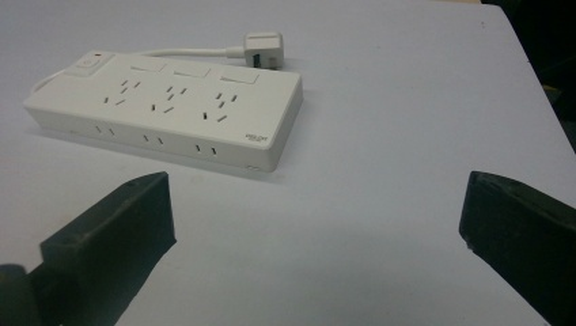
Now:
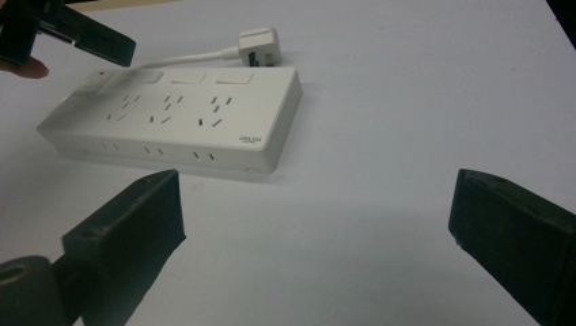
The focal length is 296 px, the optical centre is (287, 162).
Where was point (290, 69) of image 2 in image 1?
[295, 75]
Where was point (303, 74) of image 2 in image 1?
[305, 81]
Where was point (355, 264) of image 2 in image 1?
[351, 265]
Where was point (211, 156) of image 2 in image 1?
[213, 151]
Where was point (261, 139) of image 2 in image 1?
[267, 138]
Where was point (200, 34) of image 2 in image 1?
[201, 29]
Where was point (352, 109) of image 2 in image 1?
[351, 119]
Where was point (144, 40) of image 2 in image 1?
[141, 27]
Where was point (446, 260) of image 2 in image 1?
[435, 266]
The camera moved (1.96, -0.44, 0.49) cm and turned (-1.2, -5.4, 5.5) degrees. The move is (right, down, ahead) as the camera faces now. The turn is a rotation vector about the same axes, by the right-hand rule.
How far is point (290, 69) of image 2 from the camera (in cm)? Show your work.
In image 1: (295, 75)
Lens distortion: small
With the camera's turn undone = (295, 75) rotated by (1.2, 5.4, -5.5) degrees = (314, 66)
Disparity in x = 314 − 290 = 24 px
Pixels from centre = 314 − 287 = 27 px
Depth = (focal length × move right − pixels from centre × move ahead) ÷ disparity = (296 × 1.96 − 27 × 0.49) ÷ 24 = (580.16 − 13.23) ÷ 24 = 566.93 ÷ 24 = 23.6 cm
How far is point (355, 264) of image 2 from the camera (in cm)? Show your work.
In image 1: (351, 265)
Lens distortion: small
With the camera's turn undone = (351, 265) rotated by (1.2, 5.4, -5.5) degrees = (390, 253)
Disparity in x = 390 − 355 = 35 px
Pixels from centre = 390 − 287 = 103 px
Depth = (focal length × move right − pixels from centre × move ahead) ÷ disparity = (296 × 1.96 − 103 × 0.49) ÷ 35 = (580.16 − 50.47) ÷ 35 = 529.69 ÷ 35 = 15.1 cm
